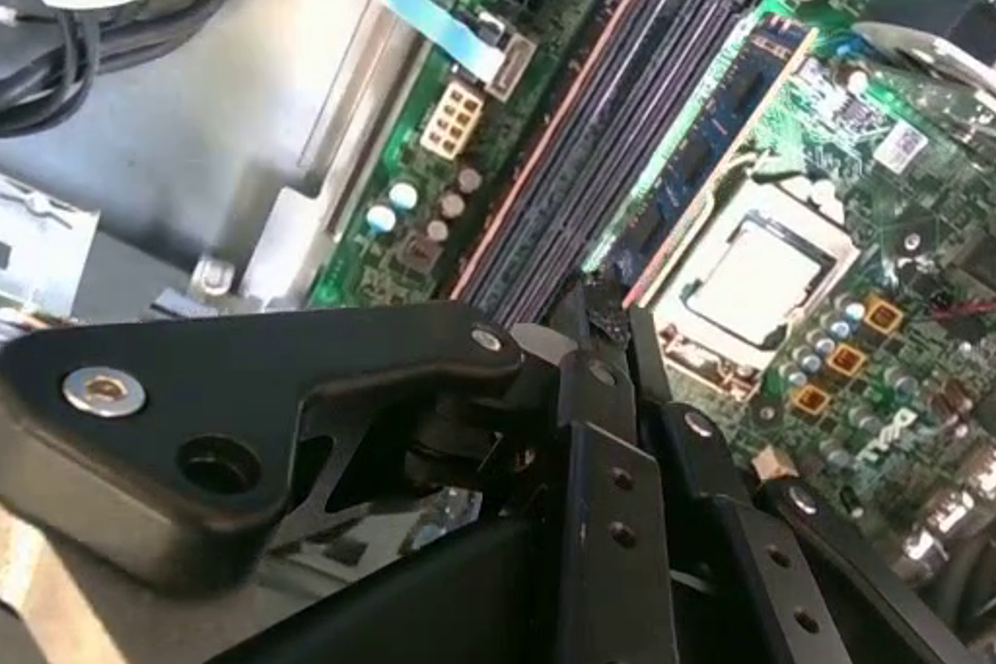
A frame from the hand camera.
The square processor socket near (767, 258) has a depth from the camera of 24.0 cm.
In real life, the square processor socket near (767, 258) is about 6.6 cm long.
